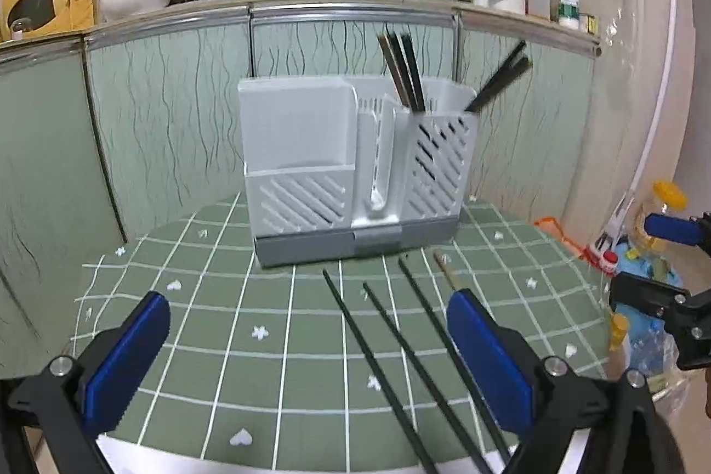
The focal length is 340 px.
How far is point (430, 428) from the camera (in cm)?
19.1
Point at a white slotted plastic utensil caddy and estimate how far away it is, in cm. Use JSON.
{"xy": [347, 173], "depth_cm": 31.8}
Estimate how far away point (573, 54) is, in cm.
58.9
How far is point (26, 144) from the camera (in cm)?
52.4
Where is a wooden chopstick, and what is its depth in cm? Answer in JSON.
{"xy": [432, 317], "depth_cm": 28.4}
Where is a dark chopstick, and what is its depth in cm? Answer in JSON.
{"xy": [386, 389], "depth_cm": 22.4}
